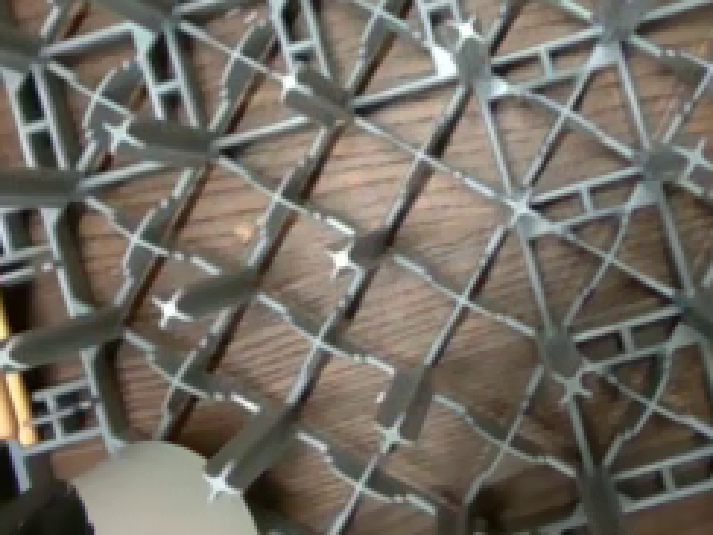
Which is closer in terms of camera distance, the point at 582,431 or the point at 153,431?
the point at 582,431

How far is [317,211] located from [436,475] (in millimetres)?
109

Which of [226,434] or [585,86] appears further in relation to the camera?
[226,434]

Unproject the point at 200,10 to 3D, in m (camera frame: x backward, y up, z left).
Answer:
(-0.356, 0.097, 0.058)

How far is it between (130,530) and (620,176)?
0.201 metres

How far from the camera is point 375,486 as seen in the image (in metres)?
0.356

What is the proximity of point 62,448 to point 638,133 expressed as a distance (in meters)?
0.247

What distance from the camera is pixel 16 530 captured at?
8.6cm

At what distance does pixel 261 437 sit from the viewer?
0.321 metres

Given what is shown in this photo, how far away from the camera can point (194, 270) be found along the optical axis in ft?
1.220

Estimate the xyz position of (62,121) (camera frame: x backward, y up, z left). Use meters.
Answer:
(-0.368, 0.056, 0.110)

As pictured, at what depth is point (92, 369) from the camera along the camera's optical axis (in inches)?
14.49

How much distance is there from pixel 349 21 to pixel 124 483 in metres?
0.180

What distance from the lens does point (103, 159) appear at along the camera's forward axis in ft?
1.215

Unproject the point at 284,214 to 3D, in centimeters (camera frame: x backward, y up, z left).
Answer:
(-36.4, 2.0, 2.6)

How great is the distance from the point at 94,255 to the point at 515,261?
162 millimetres

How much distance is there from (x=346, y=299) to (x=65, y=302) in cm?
10.6

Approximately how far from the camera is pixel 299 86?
11.29 inches

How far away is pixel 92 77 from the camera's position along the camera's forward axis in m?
0.369

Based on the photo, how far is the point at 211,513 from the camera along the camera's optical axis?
314mm
